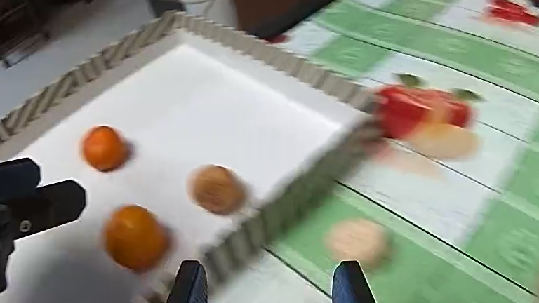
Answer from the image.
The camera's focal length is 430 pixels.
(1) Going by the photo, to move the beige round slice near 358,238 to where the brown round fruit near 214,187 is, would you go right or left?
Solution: Left
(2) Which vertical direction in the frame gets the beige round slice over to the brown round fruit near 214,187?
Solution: Up
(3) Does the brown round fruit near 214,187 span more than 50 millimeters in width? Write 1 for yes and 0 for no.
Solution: 0
